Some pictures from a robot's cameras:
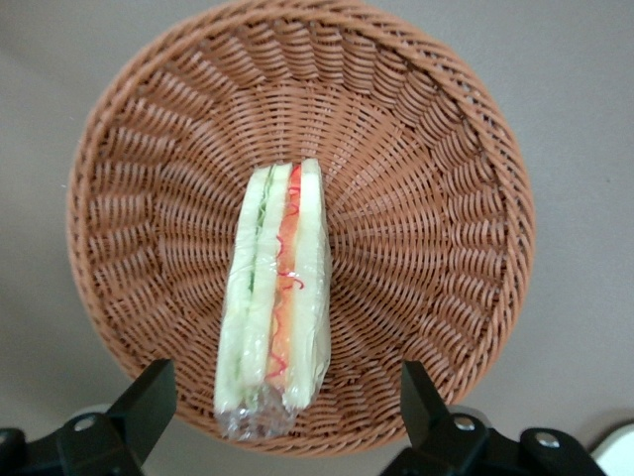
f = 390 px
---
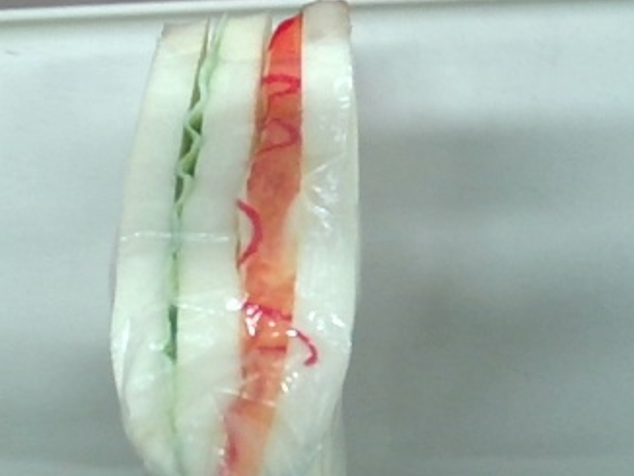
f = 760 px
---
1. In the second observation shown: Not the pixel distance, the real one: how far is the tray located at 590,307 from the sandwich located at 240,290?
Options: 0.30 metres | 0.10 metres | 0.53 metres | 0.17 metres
0.17 metres
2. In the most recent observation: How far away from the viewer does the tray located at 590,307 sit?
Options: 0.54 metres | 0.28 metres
0.28 metres
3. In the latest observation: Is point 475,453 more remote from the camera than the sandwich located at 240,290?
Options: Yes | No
Yes
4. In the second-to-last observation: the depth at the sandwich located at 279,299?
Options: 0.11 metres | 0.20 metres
0.20 metres
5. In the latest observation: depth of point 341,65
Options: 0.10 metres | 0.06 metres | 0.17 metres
0.17 metres
